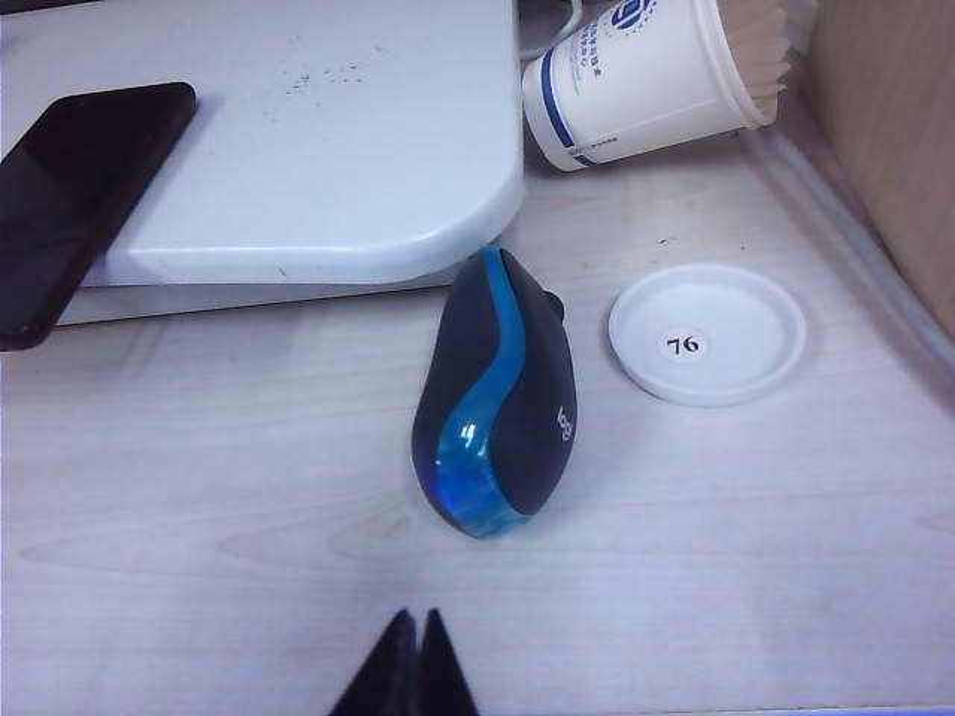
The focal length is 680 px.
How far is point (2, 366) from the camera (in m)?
0.302
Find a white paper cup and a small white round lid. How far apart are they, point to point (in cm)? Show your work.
White paper cup: at (643, 82), depth ≈ 27.1 cm
Small white round lid: at (709, 333), depth ≈ 25.1 cm
Offset in the image plane ≈ 10.2 cm
Depth offset = 27.1 - 25.1 = 2.0 cm
Total distance = √(offset in the image plane² + depth offset²) = √(10.2² + 2.0²) = 10.4 cm
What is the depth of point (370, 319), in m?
0.286
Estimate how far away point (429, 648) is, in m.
0.087
